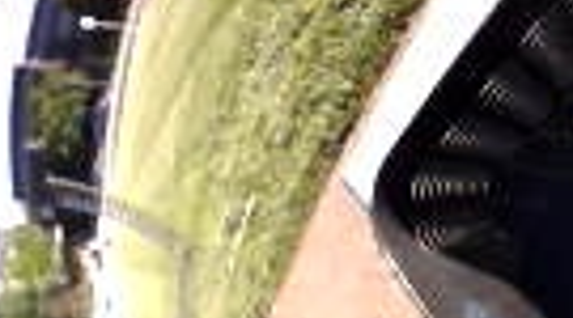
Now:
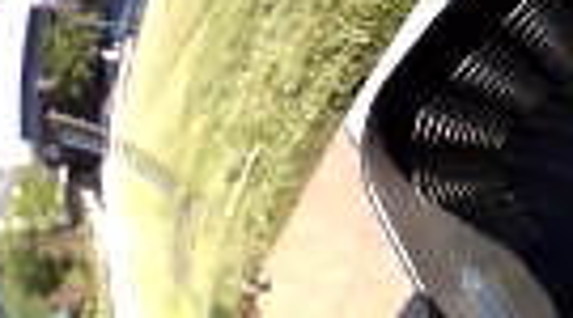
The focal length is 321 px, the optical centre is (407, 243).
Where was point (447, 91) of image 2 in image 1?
[438, 157]
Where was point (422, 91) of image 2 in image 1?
[417, 161]
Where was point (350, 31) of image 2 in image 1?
[332, 80]
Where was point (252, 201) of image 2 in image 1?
[253, 251]
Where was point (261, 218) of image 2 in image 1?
[263, 267]
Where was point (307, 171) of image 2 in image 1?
[305, 218]
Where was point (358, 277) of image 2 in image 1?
[365, 317]
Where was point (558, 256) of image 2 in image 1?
[548, 281]
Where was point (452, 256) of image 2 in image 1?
[454, 291]
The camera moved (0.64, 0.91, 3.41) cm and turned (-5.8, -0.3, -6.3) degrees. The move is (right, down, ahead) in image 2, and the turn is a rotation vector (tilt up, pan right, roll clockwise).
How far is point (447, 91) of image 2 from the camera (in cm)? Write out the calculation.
In image 1: (438, 157)
Lens distortion: too large to triangulate
Depth ≈ 16.8 cm
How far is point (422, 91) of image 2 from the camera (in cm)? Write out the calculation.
In image 1: (417, 161)
Lens distortion: too large to triangulate
Depth ≈ 15.9 cm
